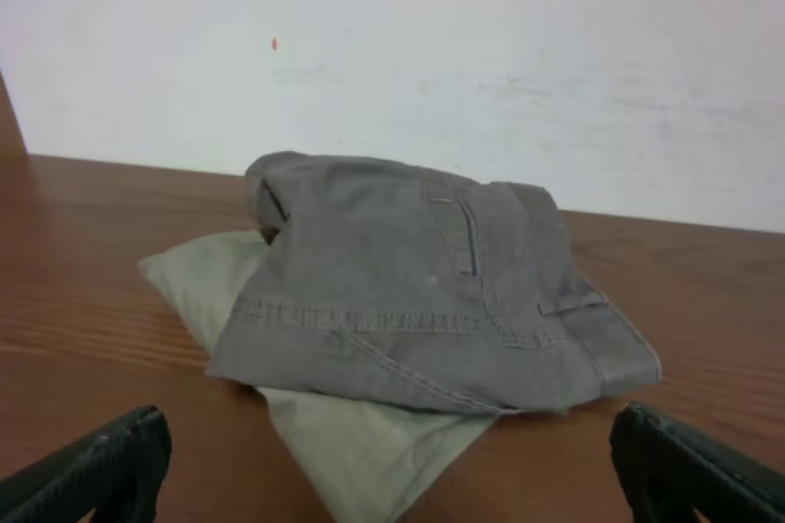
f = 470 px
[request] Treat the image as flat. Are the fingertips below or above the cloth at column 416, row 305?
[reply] below
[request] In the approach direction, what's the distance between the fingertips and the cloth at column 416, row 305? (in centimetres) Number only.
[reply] 15.0
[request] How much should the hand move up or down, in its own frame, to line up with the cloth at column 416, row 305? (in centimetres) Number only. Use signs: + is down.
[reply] 6.2
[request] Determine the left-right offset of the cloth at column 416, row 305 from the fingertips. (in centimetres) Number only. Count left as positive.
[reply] -1.3
